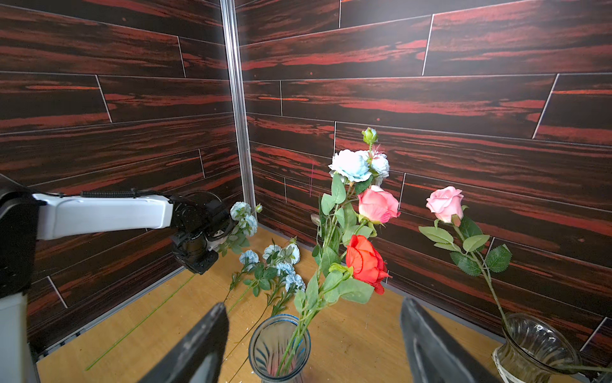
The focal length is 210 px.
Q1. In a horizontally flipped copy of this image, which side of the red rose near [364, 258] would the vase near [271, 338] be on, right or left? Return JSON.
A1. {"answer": "right"}

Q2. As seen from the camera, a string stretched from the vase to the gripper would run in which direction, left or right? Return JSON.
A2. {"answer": "right"}

